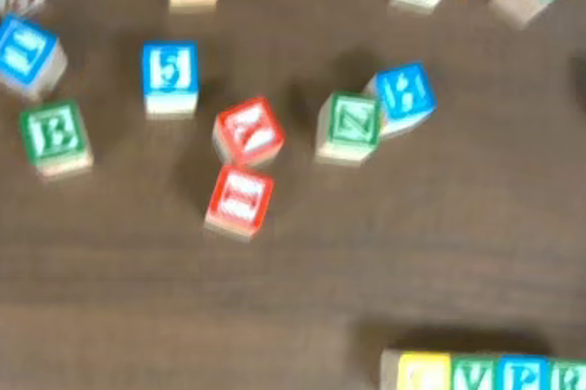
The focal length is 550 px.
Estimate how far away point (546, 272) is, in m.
0.36
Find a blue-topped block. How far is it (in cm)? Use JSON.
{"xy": [524, 373], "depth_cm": 31.9}
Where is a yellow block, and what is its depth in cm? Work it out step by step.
Location: (423, 365)
Edges: (399, 382), (448, 382)
Size in pixels = 448 - 399 = 49 px
Actual size ~ 2.9 cm
Depth = focal length * actual size / size in pixels = 550 * 2.9 / 49 = 32.6 cm
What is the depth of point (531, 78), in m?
0.37
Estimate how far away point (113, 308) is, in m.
0.32
